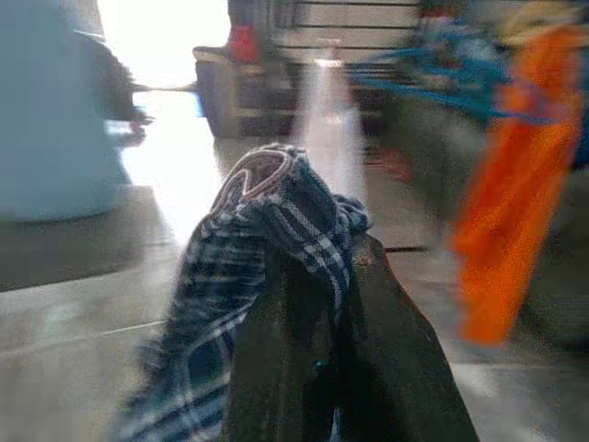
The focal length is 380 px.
Find the depth of the point at (100, 313). In cm, please. Round it.

96 centimetres.

Checking: how far is the point at (361, 302) from the point at (123, 157)? In cm, please. Round it.

Close to 76 centimetres.

Need depth of the point at (114, 115) from the camera. In cm, please. Round it.

69 centimetres from the camera.

Okay, the point at (361, 302) versus the point at (194, 240): which one's closer to the camera?

The point at (361, 302) is closest.

For this image, determine the depth of the point at (123, 157). In cm, please. Round it.

73 centimetres.

Say the depth of the point at (328, 338). In cm, please. Round it.

Maybe 6 centimetres.

Checking: how far is the point at (194, 240) from the point at (100, 313)? In cm, please. Round it.

Straight line: 101 centimetres.

i need the depth for the point at (317, 252)
In cm, please. Round it.

Estimated at 7 centimetres.

